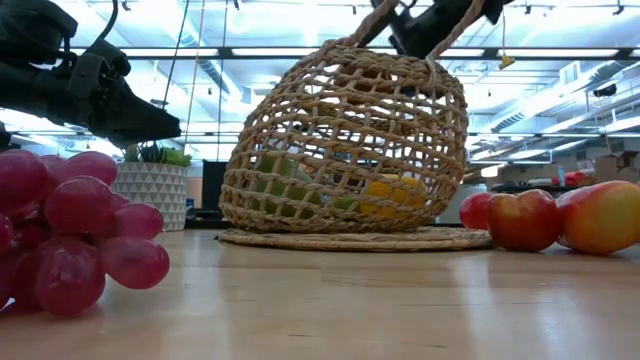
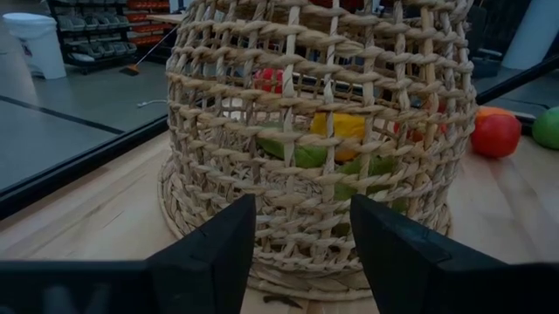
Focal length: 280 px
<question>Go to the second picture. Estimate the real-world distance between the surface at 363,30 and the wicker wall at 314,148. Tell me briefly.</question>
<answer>roughly 3.5 inches</answer>
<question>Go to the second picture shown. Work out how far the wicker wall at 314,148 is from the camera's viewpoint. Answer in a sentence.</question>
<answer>The wicker wall at 314,148 sits about 7.9 inches away.</answer>
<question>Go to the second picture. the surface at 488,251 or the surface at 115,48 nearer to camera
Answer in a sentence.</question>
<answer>It's the surface at 488,251.</answer>
